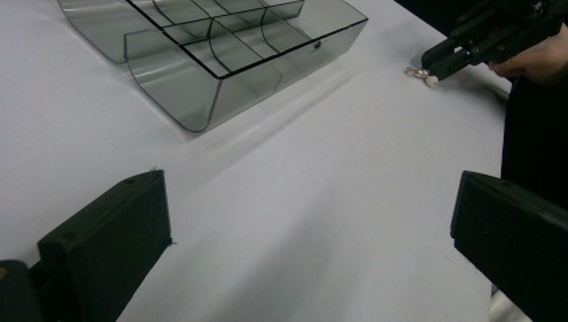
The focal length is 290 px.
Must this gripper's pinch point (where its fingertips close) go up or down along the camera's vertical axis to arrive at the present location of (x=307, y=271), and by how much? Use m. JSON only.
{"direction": "down", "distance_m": 0.045}

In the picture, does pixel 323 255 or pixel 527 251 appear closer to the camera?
pixel 527 251

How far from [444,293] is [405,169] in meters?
0.088

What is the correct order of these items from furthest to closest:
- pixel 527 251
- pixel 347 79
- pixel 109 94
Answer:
pixel 347 79 > pixel 109 94 > pixel 527 251

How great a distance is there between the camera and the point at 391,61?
13.13 inches

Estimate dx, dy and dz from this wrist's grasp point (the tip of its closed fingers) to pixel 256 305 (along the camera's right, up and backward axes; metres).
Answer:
(-0.021, -0.053, -0.008)

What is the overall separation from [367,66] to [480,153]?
0.461ft

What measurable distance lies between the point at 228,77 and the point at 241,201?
61 mm

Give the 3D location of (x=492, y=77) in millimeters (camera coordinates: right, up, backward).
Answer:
(326, 131, -452)

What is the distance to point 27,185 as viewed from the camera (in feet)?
0.373

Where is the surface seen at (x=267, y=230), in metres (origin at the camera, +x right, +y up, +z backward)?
(-0.008, -0.034, -0.144)

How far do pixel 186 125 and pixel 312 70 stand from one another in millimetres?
128

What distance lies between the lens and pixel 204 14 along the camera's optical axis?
0.233 meters

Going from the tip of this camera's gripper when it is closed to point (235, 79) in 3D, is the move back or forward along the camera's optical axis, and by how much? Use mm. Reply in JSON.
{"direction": "forward", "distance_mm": 19}

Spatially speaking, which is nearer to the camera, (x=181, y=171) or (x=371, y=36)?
(x=181, y=171)

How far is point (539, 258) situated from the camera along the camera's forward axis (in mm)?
64

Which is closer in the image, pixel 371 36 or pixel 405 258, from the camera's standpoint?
pixel 405 258

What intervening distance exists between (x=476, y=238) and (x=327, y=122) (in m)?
0.145

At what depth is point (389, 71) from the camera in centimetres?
31.2

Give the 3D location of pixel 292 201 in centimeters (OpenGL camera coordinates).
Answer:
(0.5, -2.2, -16.0)

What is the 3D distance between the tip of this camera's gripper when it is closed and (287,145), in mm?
73

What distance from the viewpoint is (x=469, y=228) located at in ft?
0.267

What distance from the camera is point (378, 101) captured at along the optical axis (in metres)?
0.264

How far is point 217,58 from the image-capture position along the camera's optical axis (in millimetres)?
204

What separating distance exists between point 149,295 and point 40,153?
0.077m

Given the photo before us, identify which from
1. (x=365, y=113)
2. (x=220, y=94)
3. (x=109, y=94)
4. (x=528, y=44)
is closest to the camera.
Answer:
(x=220, y=94)

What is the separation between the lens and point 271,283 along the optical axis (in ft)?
0.422
